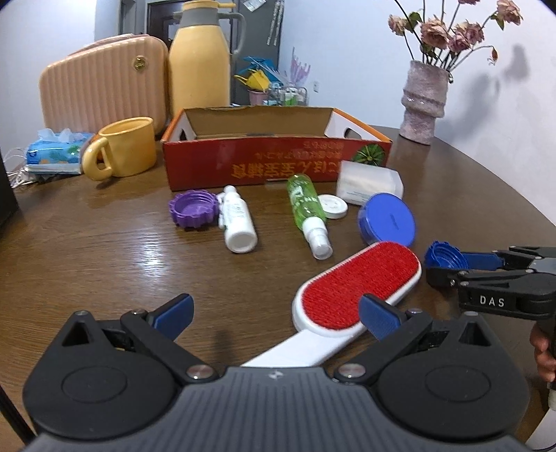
Query: Measure how far the small white lid located at (333, 206) and the surface at (327, 332) are from each other.
Result: About 18.2 cm.
Query: I'd like the distance from the camera to the white plastic case located at (368, 184).
Result: About 30.7 cm.
Query: is the blue round lid located at (387, 219) nearer to camera compared to the open red cardboard box located at (278, 160)
Yes or no?
Result: Yes.
